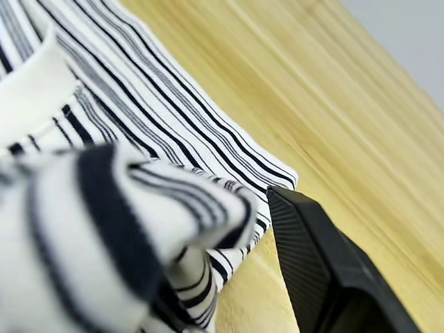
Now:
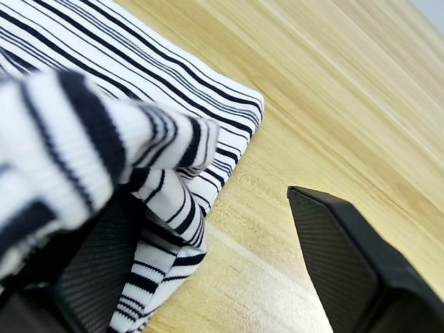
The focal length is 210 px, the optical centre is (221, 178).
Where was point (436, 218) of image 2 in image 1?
out of view
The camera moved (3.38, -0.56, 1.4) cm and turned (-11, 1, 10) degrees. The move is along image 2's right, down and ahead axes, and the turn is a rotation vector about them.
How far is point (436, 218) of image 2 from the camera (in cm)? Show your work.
Same point in image 1: out of view, so can't triangulate
Depth ≈ 20.6 cm
